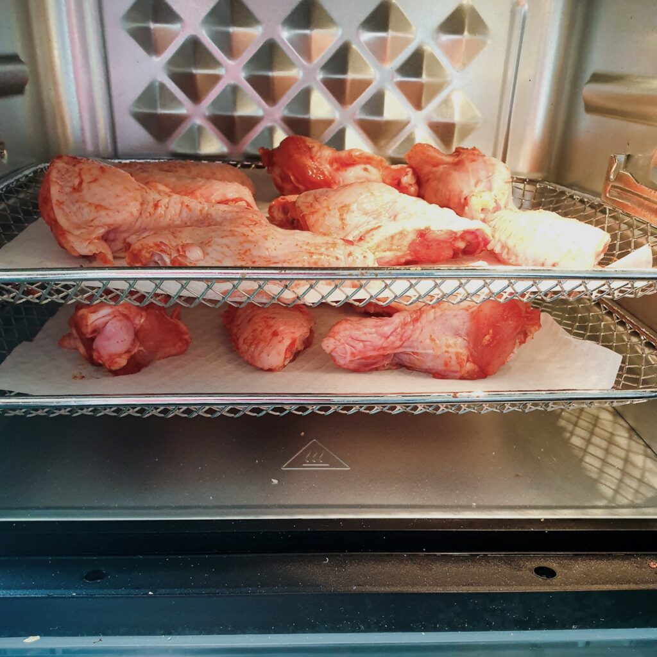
Query: is the camera less than 10 in away from the point at column 419, row 42
True or false?
Result: false
Query: is the camera less than 10 in away from the hot surface warning symbol
True or false?
Result: false
Query: is the camera less than 10 in away from the raw poultry meat at column 242, row 246
True or false?
Result: false
